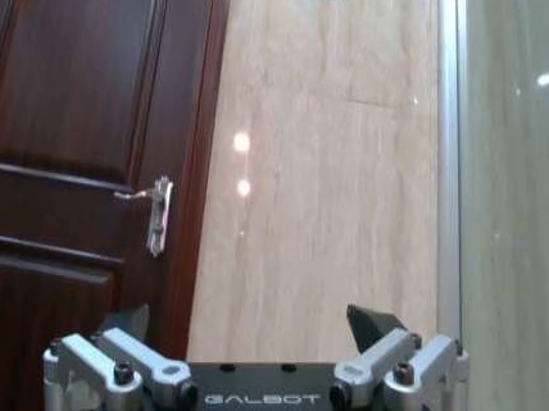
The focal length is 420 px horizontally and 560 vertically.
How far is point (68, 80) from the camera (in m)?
1.131
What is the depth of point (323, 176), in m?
0.943
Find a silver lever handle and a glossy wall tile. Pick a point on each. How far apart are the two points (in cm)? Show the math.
Silver lever handle: at (159, 192), depth ≈ 103.4 cm
Glossy wall tile: at (321, 217), depth ≈ 92.2 cm
Gap across the image ≈ 38.0 cm
Depth gap = 103.4 - 92.2 = 11.2 cm
Distance = √(gap across the image² + depth gap²) = √(38.0² + 11.2²) = 39.6 cm
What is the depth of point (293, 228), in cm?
91.8
